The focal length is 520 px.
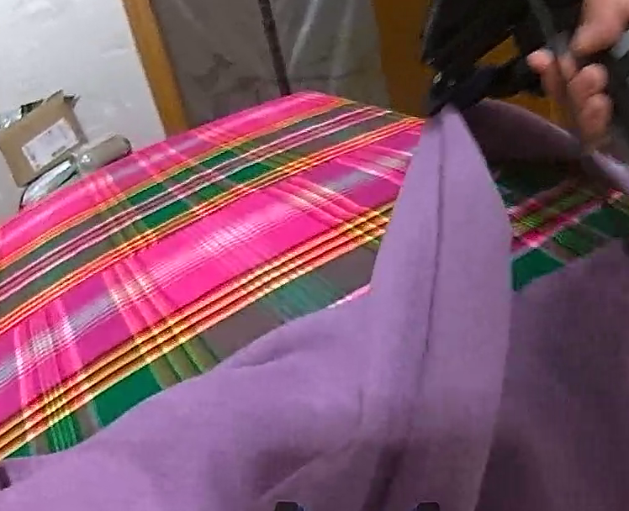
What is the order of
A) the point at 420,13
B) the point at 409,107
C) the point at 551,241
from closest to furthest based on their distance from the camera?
the point at 551,241 → the point at 420,13 → the point at 409,107

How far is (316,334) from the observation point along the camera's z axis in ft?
0.686

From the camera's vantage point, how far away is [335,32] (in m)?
1.755

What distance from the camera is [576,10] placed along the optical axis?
183 mm

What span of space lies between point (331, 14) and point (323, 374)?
1.788 m

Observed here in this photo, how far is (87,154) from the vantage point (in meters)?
1.114

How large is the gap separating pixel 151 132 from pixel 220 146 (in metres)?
0.917

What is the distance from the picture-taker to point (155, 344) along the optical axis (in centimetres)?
26.7

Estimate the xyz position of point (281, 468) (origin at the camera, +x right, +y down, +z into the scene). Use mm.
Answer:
(-12, 69, 158)

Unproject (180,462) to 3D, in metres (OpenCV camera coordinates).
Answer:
(-0.049, 0.071, 0.169)

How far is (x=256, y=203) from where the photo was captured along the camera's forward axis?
385 mm

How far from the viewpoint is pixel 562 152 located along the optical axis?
1.125ft

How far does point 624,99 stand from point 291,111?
47.8 cm

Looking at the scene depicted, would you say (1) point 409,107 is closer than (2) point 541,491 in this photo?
No

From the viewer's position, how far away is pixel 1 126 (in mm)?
1145

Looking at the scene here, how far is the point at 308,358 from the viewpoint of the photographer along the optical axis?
0.198 metres

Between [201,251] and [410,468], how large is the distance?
0.229 m

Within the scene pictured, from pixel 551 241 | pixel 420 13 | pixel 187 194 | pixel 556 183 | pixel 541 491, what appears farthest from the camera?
pixel 420 13

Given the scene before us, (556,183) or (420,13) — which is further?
(420,13)

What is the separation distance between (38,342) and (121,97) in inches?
45.60

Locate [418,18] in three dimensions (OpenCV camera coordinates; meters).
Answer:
(0.301, -0.769, 1.507)

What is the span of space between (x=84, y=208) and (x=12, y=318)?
0.186 m

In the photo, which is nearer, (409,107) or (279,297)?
(279,297)
